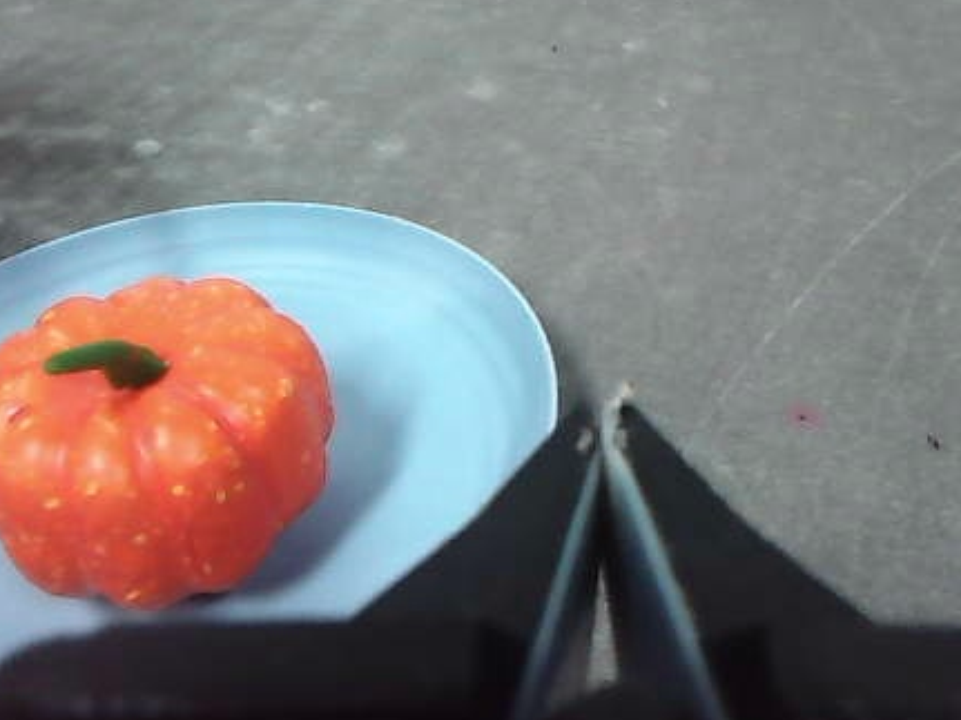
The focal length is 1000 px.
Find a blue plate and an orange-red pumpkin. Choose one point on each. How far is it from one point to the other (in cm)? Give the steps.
Blue plate: pixel (442, 351), depth ≈ 31.1 cm
Orange-red pumpkin: pixel (143, 466), depth ≈ 21.4 cm
Gap across the image ≈ 4.9 cm
Depth gap = 31.1 − 21.4 = 9.7 cm
Total distance = √(gap across the image² + depth gap²) = √(4.9² + 9.7²) = 10.9 cm
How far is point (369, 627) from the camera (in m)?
0.057
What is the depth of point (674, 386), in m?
0.305
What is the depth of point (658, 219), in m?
0.380
